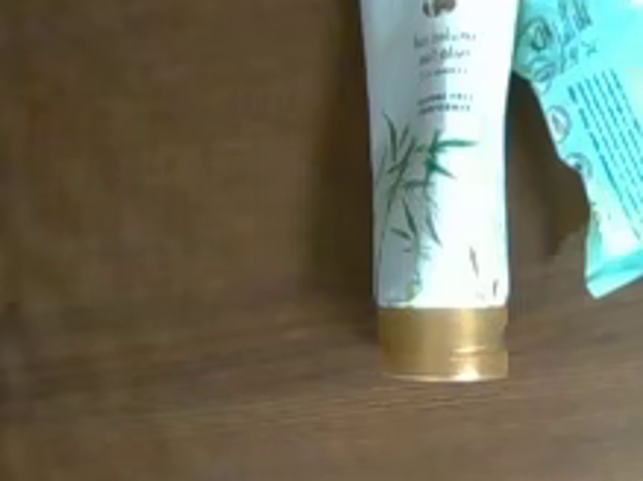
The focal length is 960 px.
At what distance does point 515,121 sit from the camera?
36.5 centimetres

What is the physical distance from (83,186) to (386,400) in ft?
0.474

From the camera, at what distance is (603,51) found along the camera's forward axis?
1.069ft

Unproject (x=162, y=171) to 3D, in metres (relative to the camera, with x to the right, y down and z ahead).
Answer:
(-0.060, -0.026, 0.379)

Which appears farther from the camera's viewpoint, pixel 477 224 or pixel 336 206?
pixel 336 206

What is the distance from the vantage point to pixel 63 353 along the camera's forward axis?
0.389 meters

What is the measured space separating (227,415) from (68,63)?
0.149 metres

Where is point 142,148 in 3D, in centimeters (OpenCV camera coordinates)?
(-6.8, -3.5, 37.9)

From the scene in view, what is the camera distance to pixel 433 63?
326 millimetres

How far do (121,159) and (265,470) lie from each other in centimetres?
13.5

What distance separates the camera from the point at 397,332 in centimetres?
33.2

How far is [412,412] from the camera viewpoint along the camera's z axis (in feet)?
1.238

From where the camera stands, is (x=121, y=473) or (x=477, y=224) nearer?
(x=477, y=224)

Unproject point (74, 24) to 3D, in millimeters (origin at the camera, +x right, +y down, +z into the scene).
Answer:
(-92, -81, 378)

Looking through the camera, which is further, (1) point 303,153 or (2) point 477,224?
(1) point 303,153

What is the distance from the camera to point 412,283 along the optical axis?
32.6 cm

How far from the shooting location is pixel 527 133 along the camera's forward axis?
36.5 centimetres

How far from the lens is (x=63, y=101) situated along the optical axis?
381 mm

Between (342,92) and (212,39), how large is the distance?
0.053m

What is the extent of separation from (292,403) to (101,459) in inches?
3.20

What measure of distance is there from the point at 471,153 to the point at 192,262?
0.123m
